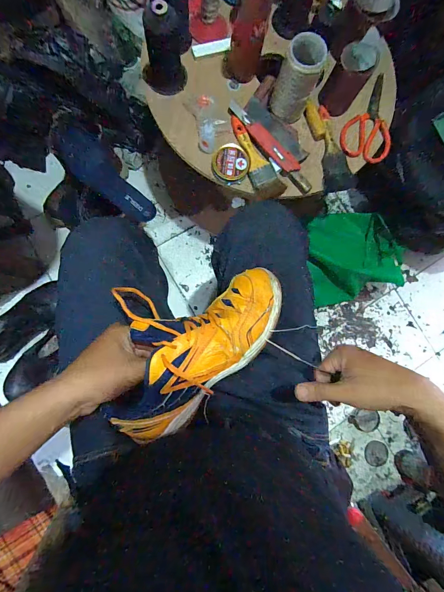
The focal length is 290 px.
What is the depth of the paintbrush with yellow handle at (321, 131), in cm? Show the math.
Edges: (311, 100), (335, 192)
Actual size across the view: about 19.1 cm
Apparent size = sqrt((335 - 311)^2 + (192 - 100)^2) = 95 px
Depth = focal length * actual size / apparent size = 290 * 19.1 / 95 = 58.3 cm
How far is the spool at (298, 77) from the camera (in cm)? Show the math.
Edges: (315, 33), (283, 121)
Actual size across the view: about 16.7 cm
Apparent size = sqrt((315 - 283)^2 + (121 - 33)^2) = 94 px
Depth = focal length * actual size / apparent size = 290 * 16.7 / 94 = 51.5 cm
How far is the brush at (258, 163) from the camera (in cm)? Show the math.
Edges: (230, 117), (283, 192)
Actual size across the view: about 18.1 cm
Apparent size = sqrt((283 - 230)^2 + (192 - 117)^2) = 92 px
Depth = focal length * actual size / apparent size = 290 * 18.1 / 92 = 57.1 cm
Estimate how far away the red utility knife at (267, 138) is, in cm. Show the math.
Edges: (229, 103), (297, 171)
Actual size across the view: about 18.7 cm
Apparent size = sqrt((297 - 229)^2 + (171 - 103)^2) = 96 px
Depth = focal length * actual size / apparent size = 290 * 18.7 / 96 = 56.5 cm
